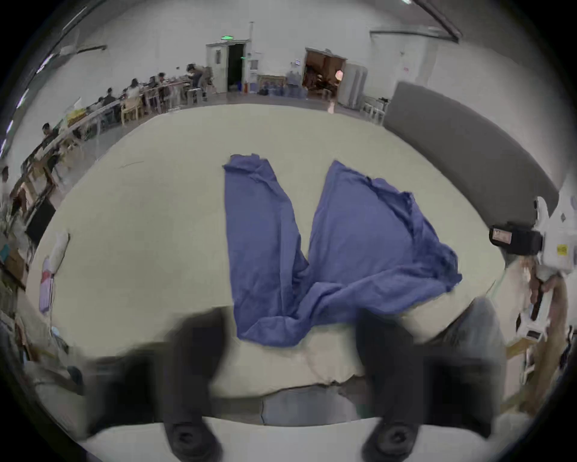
<question>the depth at the spot at x=404, y=139?</question>
<answer>Somewhere near 101.8 cm.</answer>
<question>Is the separation between the spot at x=154, y=201 and the camera under 10 cm?</question>
<answer>No</answer>
<question>What's the range from the camera to the spot at x=303, y=257?</question>
<answer>About 27.9 cm.</answer>
<question>Which is farther out, the spot at x=375, y=171 or the spot at x=154, y=201?</question>
<answer>I'd go with the spot at x=375, y=171.</answer>
<question>Tell which is farther away: the spot at x=400, y=159 or the spot at x=399, y=205.</question>
<answer>The spot at x=400, y=159 is the more distant one.</answer>
